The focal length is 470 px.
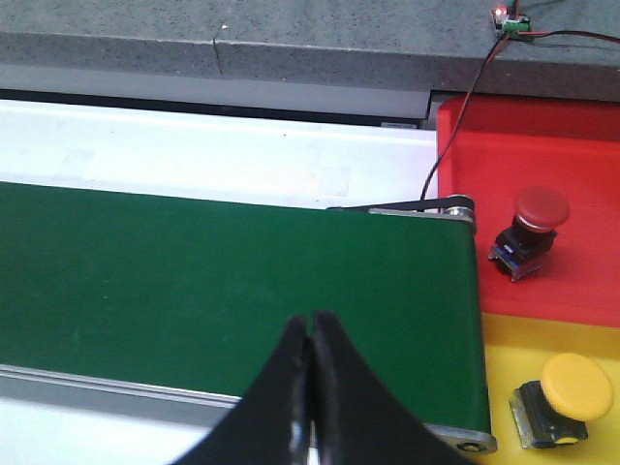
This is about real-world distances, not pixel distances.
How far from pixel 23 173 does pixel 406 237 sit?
41.0cm

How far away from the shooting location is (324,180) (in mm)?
481

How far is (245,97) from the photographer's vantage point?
53.7 cm

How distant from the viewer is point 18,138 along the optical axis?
54.1cm

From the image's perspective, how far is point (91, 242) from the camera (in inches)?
13.91

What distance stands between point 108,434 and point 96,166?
0.284 meters

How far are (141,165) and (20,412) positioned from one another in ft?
0.842

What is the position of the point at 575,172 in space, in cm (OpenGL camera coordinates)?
(25.5, 4.8, -46.4)

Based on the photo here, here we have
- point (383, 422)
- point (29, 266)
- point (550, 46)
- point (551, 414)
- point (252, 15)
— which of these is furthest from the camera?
point (252, 15)

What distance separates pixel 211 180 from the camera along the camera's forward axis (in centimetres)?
48.7

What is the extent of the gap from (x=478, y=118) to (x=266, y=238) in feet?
0.911

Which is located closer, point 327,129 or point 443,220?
point 443,220

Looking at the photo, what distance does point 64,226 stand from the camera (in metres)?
0.364

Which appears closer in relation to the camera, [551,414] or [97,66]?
[551,414]

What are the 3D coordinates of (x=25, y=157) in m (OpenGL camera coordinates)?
(-0.312, 0.071, -0.520)

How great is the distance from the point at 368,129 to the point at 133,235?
0.284m

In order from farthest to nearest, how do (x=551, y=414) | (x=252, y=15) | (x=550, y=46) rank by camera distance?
(x=252, y=15) → (x=550, y=46) → (x=551, y=414)

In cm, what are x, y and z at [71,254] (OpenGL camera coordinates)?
(-17.6, -2.3, -34.7)

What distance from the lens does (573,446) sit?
0.313 meters

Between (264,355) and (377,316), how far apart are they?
0.075m

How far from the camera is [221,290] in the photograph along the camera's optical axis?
324mm

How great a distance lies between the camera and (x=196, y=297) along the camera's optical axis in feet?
1.052

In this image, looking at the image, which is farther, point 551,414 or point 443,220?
point 443,220
